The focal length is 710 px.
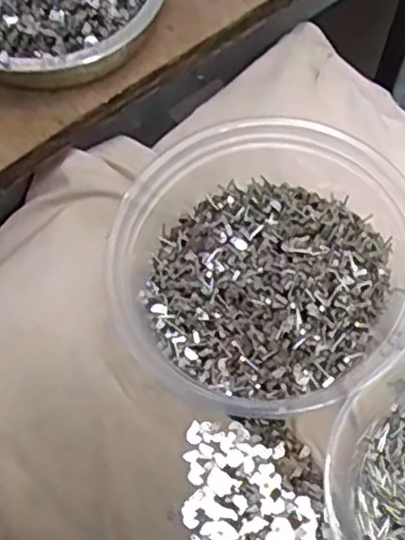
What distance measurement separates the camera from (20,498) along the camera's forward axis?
29.5 centimetres

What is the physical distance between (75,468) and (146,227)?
0.353 feet

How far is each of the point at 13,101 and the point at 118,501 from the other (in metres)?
0.188

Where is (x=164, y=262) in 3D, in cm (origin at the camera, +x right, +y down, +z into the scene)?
(-1.6, -0.3, 31.7)

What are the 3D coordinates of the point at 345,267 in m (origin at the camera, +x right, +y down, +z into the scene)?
(0.063, -0.001, 0.313)

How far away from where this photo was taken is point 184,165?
0.315 meters

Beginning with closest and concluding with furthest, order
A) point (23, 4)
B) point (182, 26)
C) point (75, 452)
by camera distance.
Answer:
1. point (75, 452)
2. point (23, 4)
3. point (182, 26)

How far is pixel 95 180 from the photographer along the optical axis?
36.3 cm

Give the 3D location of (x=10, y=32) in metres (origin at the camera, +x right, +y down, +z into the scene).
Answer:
(-0.082, -0.102, 0.332)

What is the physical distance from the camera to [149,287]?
0.313m

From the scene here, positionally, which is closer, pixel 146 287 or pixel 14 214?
pixel 146 287

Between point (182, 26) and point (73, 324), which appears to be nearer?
point (73, 324)

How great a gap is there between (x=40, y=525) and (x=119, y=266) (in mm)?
114

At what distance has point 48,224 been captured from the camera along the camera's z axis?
0.367 metres

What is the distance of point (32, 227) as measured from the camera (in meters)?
0.370

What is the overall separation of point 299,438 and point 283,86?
19.4cm

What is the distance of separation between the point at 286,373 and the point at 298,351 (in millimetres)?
11

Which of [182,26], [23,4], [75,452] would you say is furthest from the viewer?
[182,26]

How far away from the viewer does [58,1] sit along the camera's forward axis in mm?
341

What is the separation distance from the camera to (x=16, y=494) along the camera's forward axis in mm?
296

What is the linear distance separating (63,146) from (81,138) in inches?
0.43

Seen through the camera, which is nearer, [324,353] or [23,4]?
[324,353]

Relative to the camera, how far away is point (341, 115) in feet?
1.296
